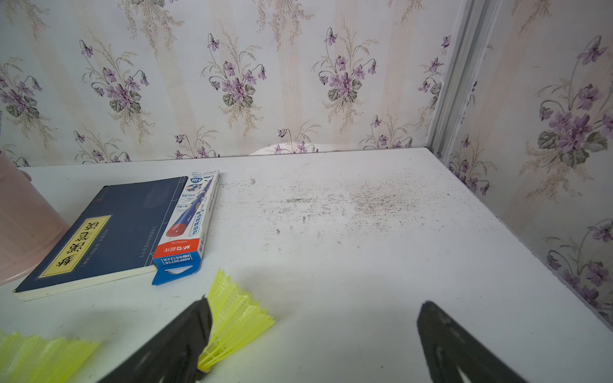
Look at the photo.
**Question:** How far off is the spot at pixel 251,89 from whoever took this picture?
A) 0.72 m
B) 0.42 m
**Answer:** B

**Question:** Which of these is closer to the viewer: the spot at pixel 104,226 or the shuttlecock skirt at 238,318?
A) the spot at pixel 104,226
B) the shuttlecock skirt at 238,318
**Answer:** B

**Question:** Compute the depth of the spot at pixel 420,219 in camera coordinates.
A) 0.51 m
B) 0.30 m
**Answer:** B

**Question:** What's the 3D distance the spot at pixel 420,219 to the spot at pixel 104,226?
A) 0.21 m
B) 0.43 m
C) 0.88 m
D) 1.78 m
**Answer:** B

**Question:** Ranking the spot at pixel 511,106 and the spot at pixel 557,289 by distance from the camera, which comes out farther?
A) the spot at pixel 511,106
B) the spot at pixel 557,289
**Answer:** A

**Question:** How far away does the spot at pixel 331,319 sit from the point where this was shot?
A) 0.12 m
B) 0.20 m
**Answer:** B

**Question:** At what distance from the camera does the spot at pixel 331,14 appear?
A) 0.13 m
B) 0.22 m
C) 0.37 m
D) 0.08 m
**Answer:** C

